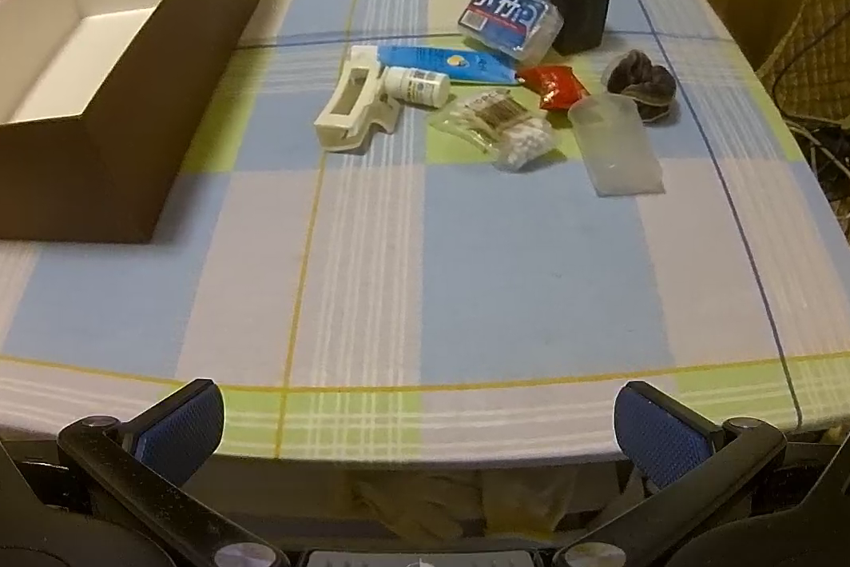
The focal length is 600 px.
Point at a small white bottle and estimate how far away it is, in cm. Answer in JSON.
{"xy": [416, 84], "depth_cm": 43.5}
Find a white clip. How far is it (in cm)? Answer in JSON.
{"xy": [354, 105], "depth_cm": 42.6}
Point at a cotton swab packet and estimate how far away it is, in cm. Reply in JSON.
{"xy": [501, 125], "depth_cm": 40.1}
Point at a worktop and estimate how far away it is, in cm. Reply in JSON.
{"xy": [501, 281], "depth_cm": 34.9}
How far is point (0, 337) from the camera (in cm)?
33.6
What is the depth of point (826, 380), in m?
0.288
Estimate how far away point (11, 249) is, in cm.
38.2
